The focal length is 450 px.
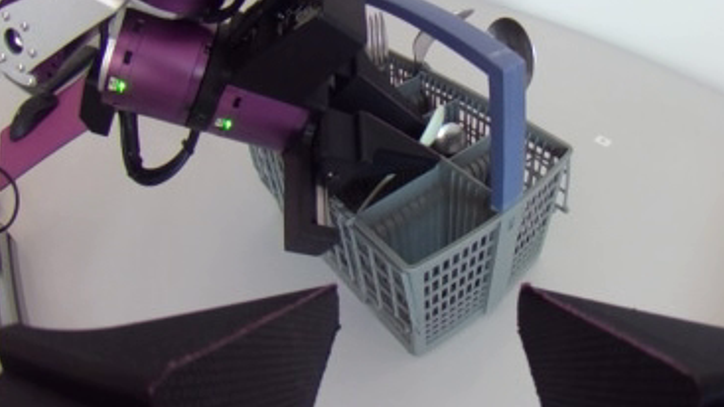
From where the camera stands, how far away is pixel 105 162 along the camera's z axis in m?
0.544

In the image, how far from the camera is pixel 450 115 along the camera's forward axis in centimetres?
34.2

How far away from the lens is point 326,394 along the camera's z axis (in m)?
0.302

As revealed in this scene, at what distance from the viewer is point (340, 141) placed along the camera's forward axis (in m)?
0.224

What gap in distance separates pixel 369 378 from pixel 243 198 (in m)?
0.237

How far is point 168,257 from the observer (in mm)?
413

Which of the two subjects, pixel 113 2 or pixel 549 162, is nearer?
pixel 113 2

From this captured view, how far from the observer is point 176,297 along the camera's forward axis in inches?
14.87

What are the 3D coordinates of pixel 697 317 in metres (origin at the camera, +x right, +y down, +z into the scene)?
(0.272, 0.101, 0.287)

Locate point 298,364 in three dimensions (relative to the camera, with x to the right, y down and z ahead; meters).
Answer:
(-0.015, 0.036, 0.095)

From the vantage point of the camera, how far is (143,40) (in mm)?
180

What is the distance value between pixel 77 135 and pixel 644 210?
775 millimetres

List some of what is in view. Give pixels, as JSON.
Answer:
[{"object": "basket", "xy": [442, 249]}]

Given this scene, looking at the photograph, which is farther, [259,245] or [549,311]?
[259,245]

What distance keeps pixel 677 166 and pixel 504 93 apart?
14.09 inches

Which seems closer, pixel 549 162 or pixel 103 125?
pixel 103 125

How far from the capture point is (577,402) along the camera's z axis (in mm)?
78

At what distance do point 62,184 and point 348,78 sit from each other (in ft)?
1.630
